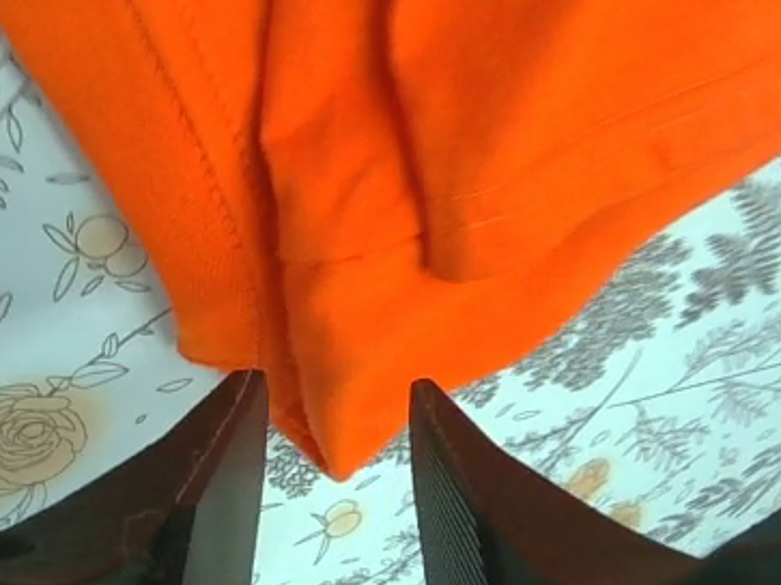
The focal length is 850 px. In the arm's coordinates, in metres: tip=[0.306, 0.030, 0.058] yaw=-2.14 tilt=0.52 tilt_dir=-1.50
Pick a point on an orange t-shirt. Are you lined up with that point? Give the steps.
Orange t-shirt: pixel (394, 41)
Spot straight below the gripper: (282, 323)
Gap right in the picture: about 0.026 m
Gap up in the picture: about 0.051 m
Picture right, in the arm's axes = (cos(yaw), sin(yaw)) = (cos(-2.14), sin(-2.14)) = (-0.539, -0.842)
Picture up, in the arm's axes = (-sin(yaw), cos(yaw)) = (0.842, -0.539)
Move = gap right * picture right + gap up * picture up = 0.026 * (-0.539, -0.842) + 0.051 * (0.842, -0.539) = (0.029, -0.049) m
Goal = tip + move = (0.306, 0.030) + (0.029, -0.049) = (0.335, -0.019) m
Distance to move = sqrt(0.029^2 + (-0.049)^2) = 0.057 m
Lined up (within 0.02 m)? 0.057 >= 0.02, so no
